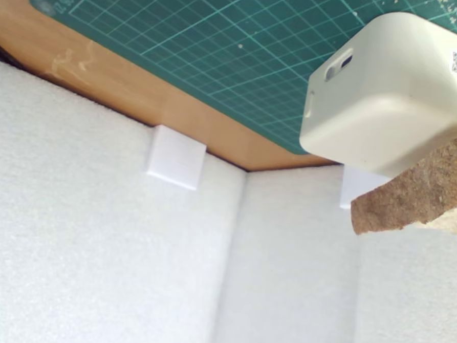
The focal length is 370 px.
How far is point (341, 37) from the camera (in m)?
0.26
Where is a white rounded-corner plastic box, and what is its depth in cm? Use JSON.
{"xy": [391, 86], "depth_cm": 21.3}
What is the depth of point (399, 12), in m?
0.22
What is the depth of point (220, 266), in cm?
54.8
